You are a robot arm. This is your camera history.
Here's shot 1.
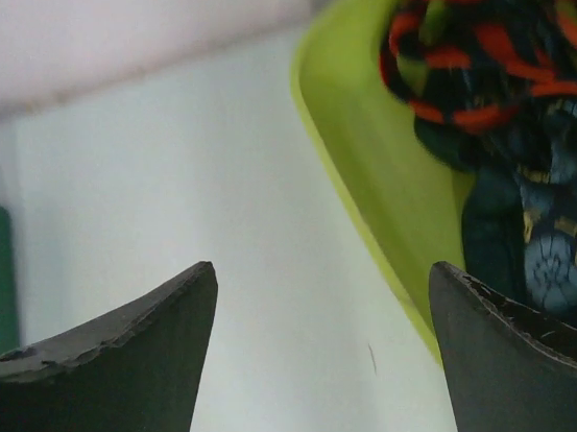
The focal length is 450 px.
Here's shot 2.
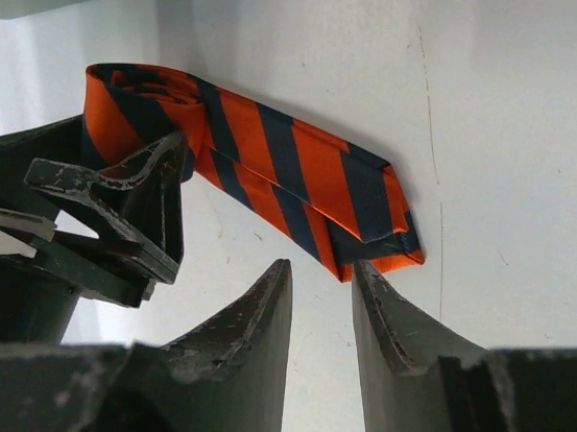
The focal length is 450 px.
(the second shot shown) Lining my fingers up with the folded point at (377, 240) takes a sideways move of 27 mm to the right.
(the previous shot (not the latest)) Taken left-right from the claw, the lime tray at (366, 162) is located 40 mm to the right.
